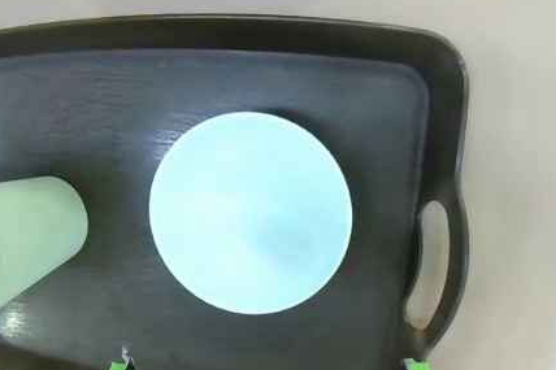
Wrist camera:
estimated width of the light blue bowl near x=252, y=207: 0.113 m
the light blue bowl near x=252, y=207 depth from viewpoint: 0.263 m
